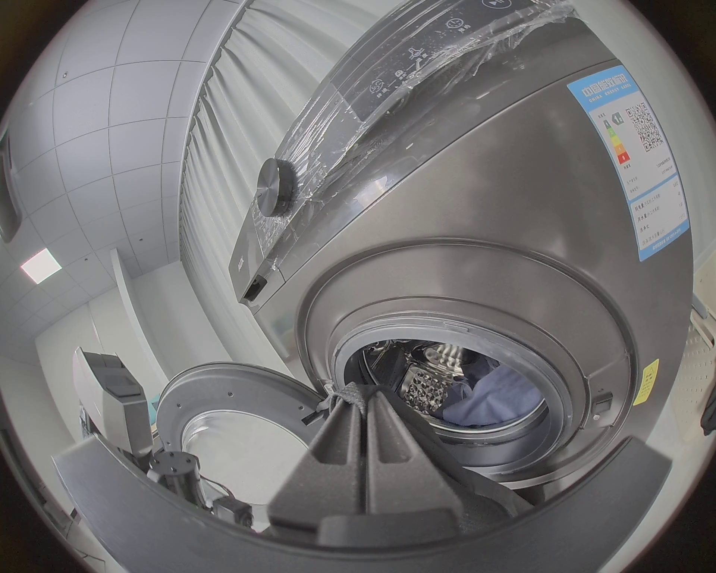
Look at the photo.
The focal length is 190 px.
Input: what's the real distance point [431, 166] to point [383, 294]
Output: Just about 113 mm.
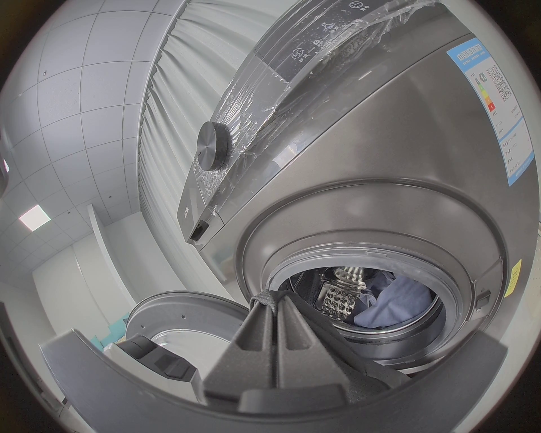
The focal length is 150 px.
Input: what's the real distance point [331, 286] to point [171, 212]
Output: Just about 2026 mm.
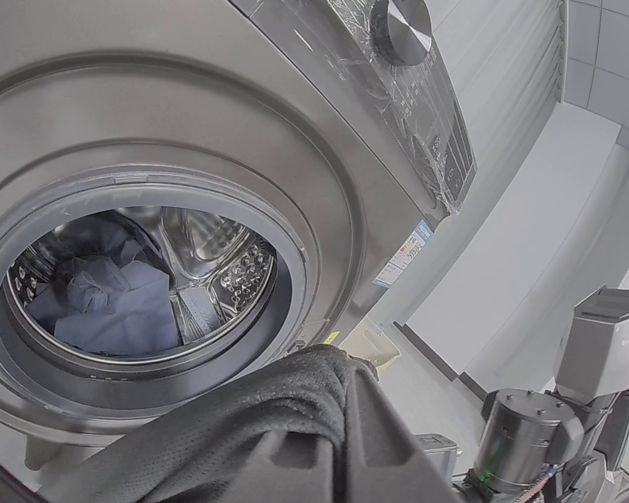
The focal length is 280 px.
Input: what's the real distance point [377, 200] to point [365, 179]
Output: Just about 35 mm.
